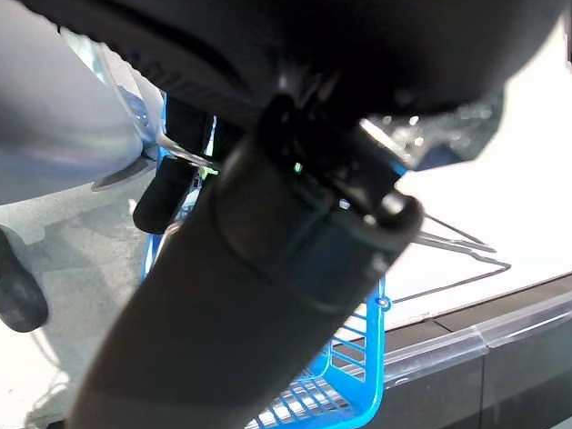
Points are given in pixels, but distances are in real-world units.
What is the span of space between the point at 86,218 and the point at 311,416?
0.426 metres

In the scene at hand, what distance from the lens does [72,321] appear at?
1.432 ft

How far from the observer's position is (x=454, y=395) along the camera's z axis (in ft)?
1.593

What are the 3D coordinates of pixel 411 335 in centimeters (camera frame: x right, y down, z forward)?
(25.6, 24.9, 55.1)

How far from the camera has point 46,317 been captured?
1.405 feet

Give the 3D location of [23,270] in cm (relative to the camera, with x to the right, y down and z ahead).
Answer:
(-40.6, 8.6, 41.8)

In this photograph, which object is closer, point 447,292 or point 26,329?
point 26,329

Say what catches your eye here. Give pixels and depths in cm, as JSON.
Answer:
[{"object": "basket", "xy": [359, 382], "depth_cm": 28.5}]

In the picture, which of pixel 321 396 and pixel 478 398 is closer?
pixel 321 396

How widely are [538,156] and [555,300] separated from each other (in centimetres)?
33.1

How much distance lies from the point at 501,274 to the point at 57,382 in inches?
36.23

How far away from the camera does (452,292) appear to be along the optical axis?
1.994 feet

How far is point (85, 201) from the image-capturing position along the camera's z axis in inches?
17.03

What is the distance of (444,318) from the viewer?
59.9cm

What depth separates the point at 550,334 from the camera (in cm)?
53.8

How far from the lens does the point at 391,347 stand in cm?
52.4

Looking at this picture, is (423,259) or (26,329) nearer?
(26,329)

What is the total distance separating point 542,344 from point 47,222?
930 mm
